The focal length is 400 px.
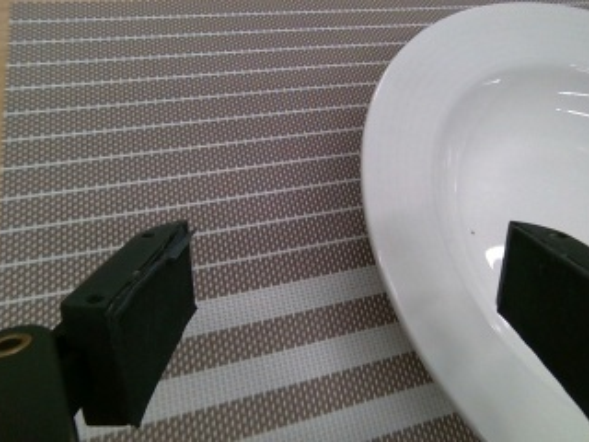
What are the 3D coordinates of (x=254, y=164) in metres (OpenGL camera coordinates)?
(-0.016, 0.023, -0.165)

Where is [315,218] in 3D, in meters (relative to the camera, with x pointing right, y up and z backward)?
(0.009, 0.001, -0.159)

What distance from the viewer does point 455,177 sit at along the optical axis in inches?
6.33

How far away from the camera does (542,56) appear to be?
173 mm

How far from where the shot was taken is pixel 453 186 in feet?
0.521

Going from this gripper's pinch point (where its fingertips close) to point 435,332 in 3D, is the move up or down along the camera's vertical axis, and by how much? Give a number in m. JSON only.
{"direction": "down", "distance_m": 0.024}

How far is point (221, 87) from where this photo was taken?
0.589 feet

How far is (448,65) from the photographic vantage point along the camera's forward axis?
15.8cm

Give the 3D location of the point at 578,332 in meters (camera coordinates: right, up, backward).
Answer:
(0.053, -0.021, -0.072)

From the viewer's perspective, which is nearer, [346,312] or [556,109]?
[346,312]

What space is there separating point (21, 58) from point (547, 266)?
20.4cm

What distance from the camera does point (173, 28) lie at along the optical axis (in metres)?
0.190

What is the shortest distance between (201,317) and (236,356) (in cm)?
1.8

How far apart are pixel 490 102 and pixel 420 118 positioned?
47 mm

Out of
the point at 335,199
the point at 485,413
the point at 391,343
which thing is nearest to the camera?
the point at 485,413

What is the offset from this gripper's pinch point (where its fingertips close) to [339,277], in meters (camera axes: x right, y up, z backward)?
(0.003, -0.014, -0.037)

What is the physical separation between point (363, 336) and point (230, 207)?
0.069 m

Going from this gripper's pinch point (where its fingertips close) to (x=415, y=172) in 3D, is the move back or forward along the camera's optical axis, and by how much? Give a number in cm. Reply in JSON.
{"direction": "forward", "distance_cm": 2.3}

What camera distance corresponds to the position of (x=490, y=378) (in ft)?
0.361

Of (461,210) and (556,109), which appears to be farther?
(556,109)

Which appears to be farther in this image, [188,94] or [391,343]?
[188,94]

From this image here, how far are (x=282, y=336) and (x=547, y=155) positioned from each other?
14.7 cm

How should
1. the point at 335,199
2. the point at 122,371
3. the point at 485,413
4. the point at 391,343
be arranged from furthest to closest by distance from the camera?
the point at 335,199 → the point at 391,343 → the point at 485,413 → the point at 122,371

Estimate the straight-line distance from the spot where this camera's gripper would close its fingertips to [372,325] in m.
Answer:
0.046

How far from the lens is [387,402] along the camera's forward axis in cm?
13.4

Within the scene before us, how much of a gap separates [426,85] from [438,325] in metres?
0.091

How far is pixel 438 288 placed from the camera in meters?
0.120
